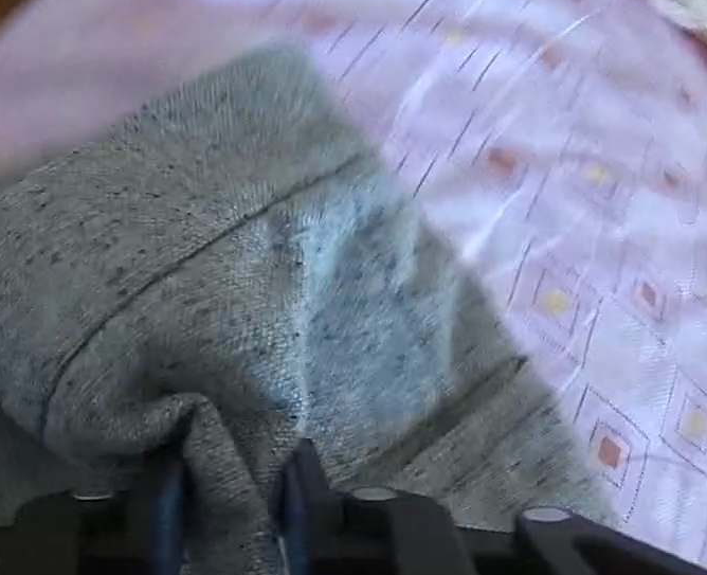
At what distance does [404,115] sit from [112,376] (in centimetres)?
17.4

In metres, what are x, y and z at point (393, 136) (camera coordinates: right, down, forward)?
(0.014, -0.053, 0.273)

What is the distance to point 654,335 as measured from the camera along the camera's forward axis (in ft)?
1.021

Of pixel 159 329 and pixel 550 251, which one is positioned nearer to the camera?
pixel 159 329

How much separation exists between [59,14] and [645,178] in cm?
26.6

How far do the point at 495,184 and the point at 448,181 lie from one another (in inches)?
0.96

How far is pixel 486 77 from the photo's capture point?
1.046 ft

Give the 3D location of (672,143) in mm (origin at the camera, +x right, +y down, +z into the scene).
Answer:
(169, -74, 387)

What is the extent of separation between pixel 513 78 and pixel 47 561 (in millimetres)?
297

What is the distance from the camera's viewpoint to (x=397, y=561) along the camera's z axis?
0.085 m

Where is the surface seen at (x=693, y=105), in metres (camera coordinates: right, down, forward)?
(0.201, -0.104, 0.425)

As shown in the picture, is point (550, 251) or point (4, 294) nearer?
point (4, 294)

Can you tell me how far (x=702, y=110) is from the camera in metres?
0.428

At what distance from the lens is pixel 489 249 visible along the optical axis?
0.276m

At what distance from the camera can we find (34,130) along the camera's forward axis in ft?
0.714

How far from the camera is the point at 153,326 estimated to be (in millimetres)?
144

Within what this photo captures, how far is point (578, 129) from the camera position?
0.341m

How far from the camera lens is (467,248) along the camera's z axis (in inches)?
10.61

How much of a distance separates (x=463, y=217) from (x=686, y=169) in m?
0.179

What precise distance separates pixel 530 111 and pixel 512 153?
3.1 centimetres
